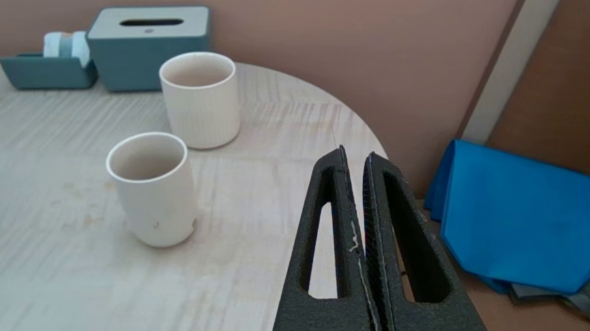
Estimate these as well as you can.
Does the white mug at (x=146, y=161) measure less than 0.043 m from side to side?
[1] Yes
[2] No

2

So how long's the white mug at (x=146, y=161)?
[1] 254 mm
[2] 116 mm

2

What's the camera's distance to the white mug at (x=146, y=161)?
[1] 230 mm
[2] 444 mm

2

